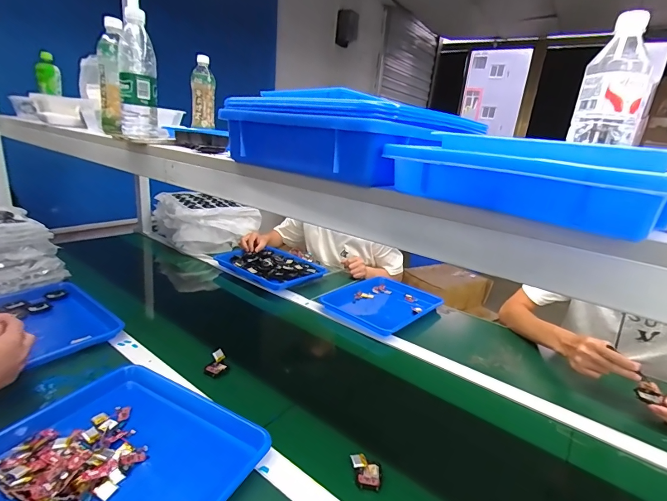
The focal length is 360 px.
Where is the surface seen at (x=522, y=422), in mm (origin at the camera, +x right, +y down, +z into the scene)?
(555, 505, 1064)

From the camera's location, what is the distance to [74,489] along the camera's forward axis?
440 millimetres

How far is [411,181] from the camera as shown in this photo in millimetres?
334

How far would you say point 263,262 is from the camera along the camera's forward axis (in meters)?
1.119

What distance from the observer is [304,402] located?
4.245 ft

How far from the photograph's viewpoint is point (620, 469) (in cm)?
85.9

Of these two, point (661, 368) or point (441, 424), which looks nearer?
point (661, 368)

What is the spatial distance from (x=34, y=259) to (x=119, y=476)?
0.665 metres

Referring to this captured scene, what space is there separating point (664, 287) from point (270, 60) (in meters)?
2.359

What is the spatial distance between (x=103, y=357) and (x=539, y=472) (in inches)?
46.82

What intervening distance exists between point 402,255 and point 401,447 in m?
0.659

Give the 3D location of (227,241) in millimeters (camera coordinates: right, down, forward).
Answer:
(-389, -32, 1326)

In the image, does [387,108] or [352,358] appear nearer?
[387,108]

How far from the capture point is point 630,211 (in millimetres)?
228

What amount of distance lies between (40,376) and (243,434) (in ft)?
1.294

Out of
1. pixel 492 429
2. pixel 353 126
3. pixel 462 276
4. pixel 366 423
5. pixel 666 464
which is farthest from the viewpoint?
pixel 462 276

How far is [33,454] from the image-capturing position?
1.585 feet

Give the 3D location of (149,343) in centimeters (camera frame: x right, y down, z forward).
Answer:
(-73.8, 37.2, 144.8)

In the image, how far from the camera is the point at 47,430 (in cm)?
52.4

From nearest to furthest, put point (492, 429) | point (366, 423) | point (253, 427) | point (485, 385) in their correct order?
point (253, 427) → point (485, 385) → point (492, 429) → point (366, 423)

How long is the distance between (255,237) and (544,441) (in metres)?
1.064

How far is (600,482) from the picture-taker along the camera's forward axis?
95.8cm

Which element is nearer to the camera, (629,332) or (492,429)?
(629,332)
